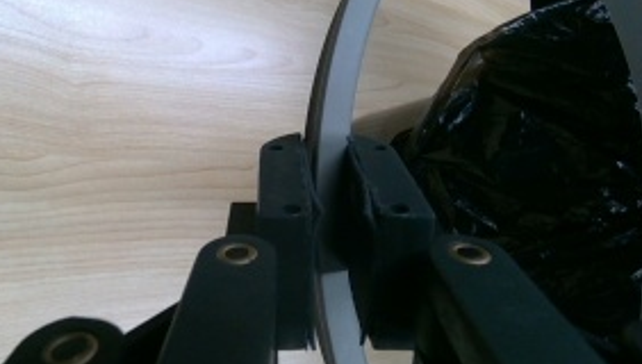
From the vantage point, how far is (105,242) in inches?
12.54

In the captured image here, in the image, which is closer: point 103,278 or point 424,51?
point 103,278

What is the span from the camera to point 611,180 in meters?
0.249

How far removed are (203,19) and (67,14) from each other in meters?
0.102

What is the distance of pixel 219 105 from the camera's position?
377 mm

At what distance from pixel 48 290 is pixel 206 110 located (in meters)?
0.164

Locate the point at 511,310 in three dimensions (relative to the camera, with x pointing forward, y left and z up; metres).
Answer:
(0.064, -0.023, -0.016)

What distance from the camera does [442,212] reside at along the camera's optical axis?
11.96 inches

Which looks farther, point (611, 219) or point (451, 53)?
point (451, 53)

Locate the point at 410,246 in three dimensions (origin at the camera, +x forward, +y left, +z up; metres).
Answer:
(0.079, -0.014, -0.010)

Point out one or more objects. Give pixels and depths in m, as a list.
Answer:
- black bag (542, 160): 0.267 m

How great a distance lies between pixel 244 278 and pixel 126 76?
0.303 m

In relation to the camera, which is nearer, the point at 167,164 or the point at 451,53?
the point at 167,164

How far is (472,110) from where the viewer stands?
0.291 meters

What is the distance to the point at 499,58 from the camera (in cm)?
28.2

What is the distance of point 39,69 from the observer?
293 mm

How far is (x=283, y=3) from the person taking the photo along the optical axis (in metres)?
0.421

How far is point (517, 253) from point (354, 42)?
206 mm
